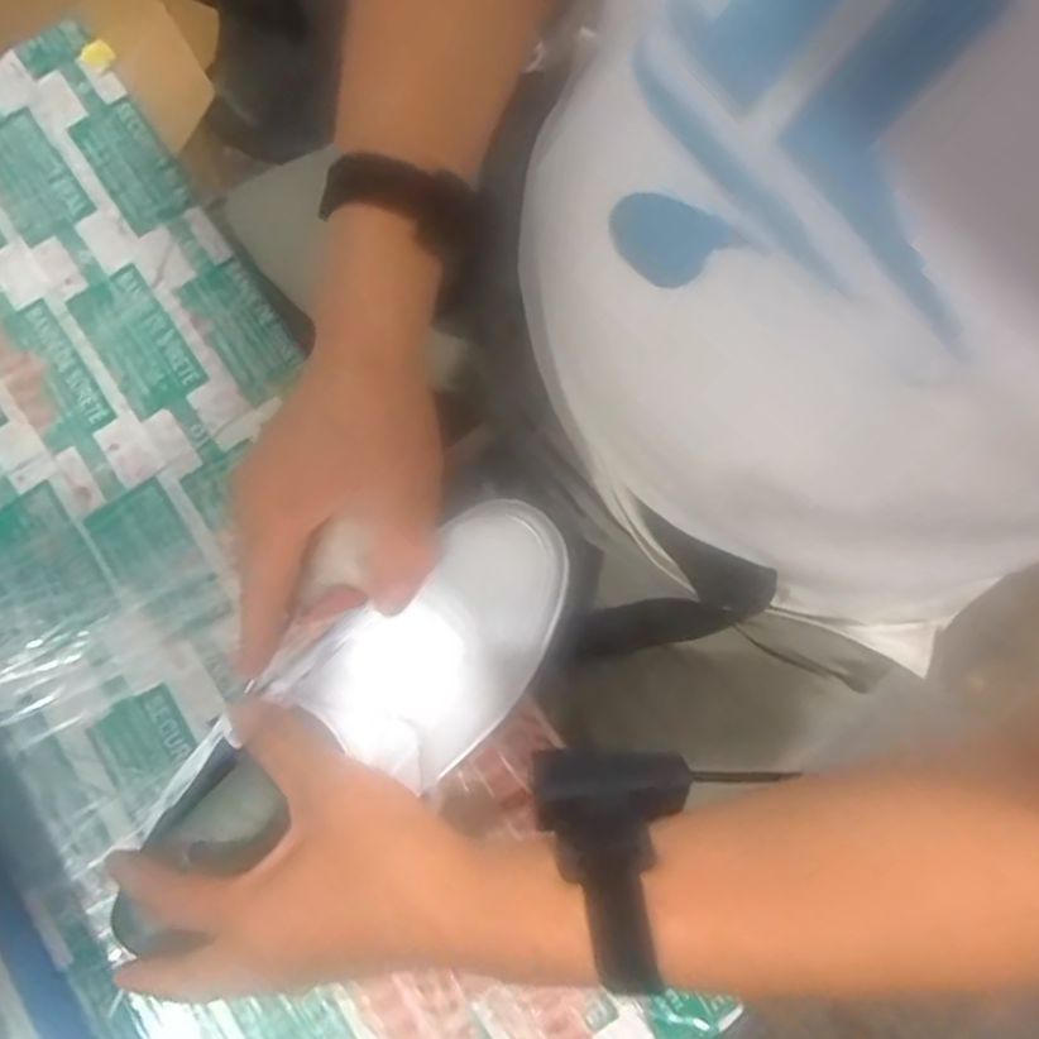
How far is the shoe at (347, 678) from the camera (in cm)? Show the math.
Edge pixels: (167, 858), (562, 533)
Physical span across the line of sight ≈ 27.5 cm
Span in pixels = √((562 - 167)² + (858 - 533)²) = 512 px
Focal length ≈ 830 px
Distance from the camera = focal length · physical span / span in pixels = 830 · 27.5 / 512 = 44.6 cm
